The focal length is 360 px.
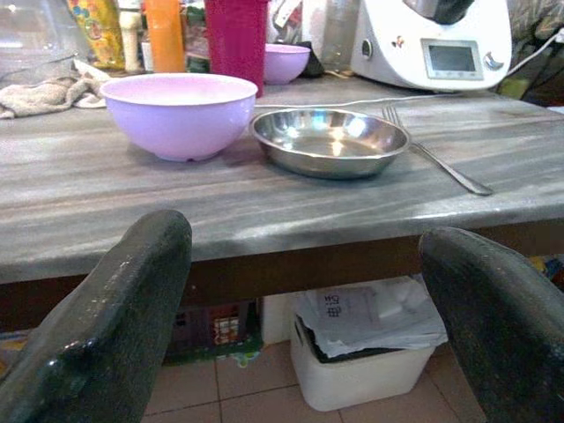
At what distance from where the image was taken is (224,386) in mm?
908

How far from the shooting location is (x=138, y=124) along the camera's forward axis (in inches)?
11.52

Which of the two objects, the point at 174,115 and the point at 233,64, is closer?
the point at 174,115

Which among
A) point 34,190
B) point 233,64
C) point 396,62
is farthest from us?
point 396,62

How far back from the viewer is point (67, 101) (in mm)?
481

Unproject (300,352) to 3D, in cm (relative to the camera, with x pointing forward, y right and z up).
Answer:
(81.8, 3.9, -33.0)

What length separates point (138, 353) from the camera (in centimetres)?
6.7

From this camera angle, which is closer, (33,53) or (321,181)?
(321,181)

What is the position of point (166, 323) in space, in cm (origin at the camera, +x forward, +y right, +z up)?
(8.3, -2.7, -2.7)

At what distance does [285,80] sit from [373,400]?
791mm

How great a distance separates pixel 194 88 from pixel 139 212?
0.618 feet

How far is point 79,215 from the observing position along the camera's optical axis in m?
0.250

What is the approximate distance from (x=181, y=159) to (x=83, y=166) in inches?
3.48

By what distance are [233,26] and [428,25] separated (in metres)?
0.389

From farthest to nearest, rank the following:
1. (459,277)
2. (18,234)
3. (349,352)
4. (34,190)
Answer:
(349,352) > (34,190) > (18,234) > (459,277)

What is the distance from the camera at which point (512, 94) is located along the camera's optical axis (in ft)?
3.075

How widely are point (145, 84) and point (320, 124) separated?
191mm

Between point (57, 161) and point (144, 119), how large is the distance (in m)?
0.111

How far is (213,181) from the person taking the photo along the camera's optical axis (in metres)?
0.307

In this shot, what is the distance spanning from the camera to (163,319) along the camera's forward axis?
0.260 ft

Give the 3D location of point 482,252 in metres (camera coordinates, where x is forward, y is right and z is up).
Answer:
(0.076, 0.043, -0.009)

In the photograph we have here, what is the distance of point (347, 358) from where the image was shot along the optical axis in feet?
2.484

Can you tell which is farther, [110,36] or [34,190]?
[110,36]
